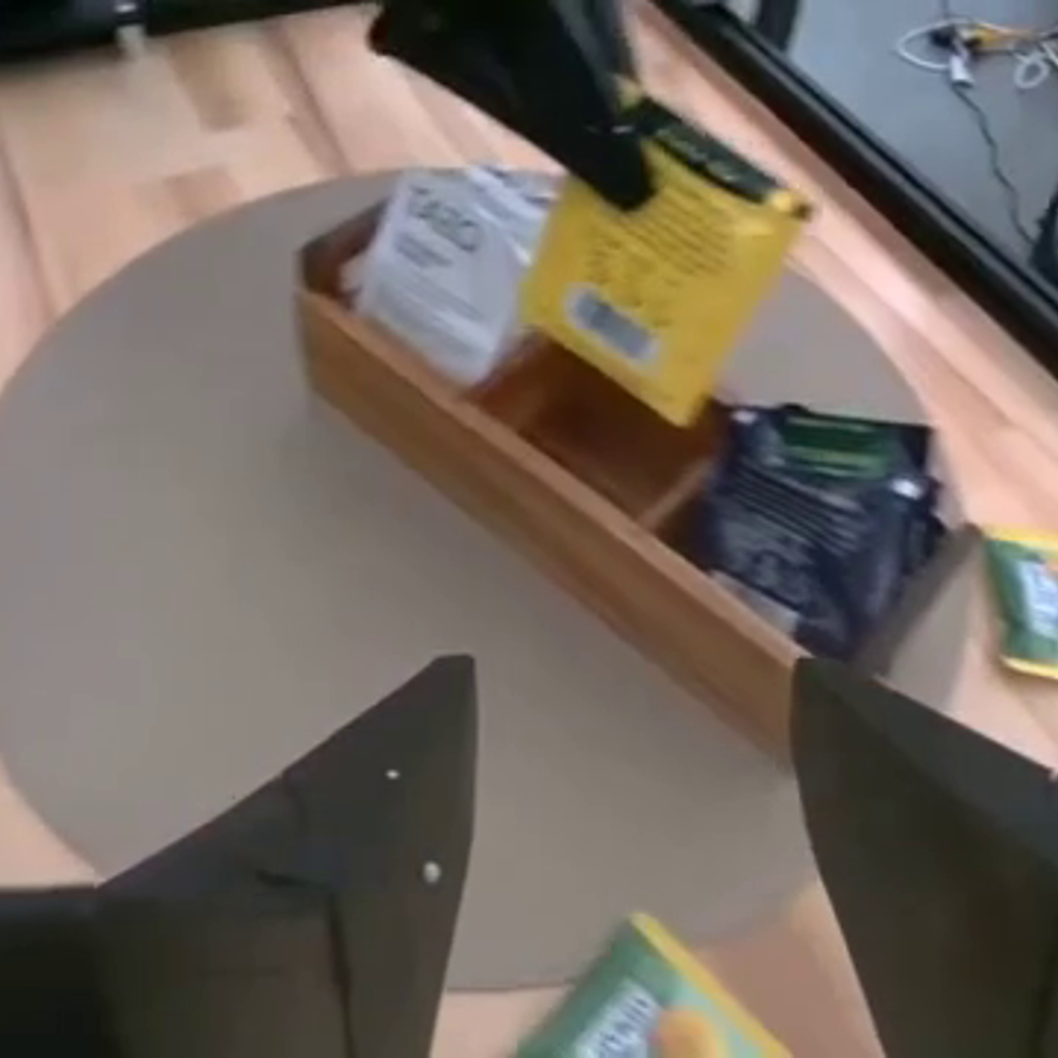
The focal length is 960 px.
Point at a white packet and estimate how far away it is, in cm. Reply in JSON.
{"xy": [454, 263], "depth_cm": 33.3}
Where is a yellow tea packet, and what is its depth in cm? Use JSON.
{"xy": [659, 263], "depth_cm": 26.3}
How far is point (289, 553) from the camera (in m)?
0.340
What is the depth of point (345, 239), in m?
0.349
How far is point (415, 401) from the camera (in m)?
0.335
